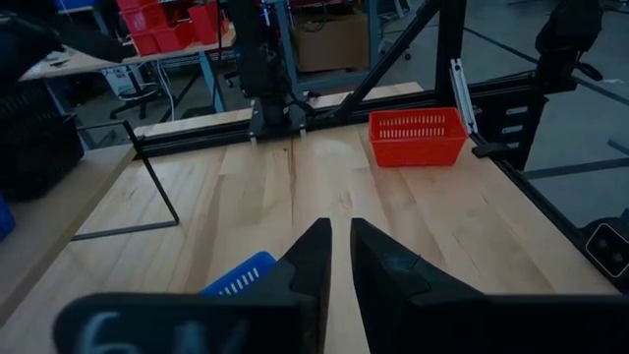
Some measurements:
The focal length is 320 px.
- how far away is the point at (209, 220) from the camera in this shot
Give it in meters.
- 0.504 m
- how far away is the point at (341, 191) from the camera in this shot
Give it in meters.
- 0.519 m
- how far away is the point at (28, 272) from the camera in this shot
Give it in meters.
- 0.252 m
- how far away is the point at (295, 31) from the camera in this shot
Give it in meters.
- 2.237 m
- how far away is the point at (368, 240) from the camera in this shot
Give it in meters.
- 0.087 m
